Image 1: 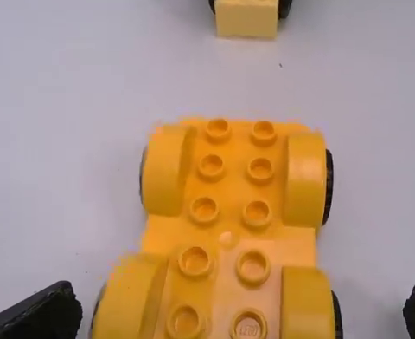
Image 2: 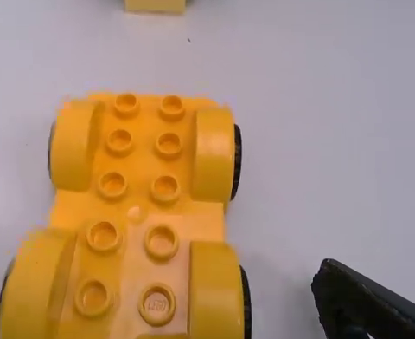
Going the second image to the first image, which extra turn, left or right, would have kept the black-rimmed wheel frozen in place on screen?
right
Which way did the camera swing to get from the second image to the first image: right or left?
left
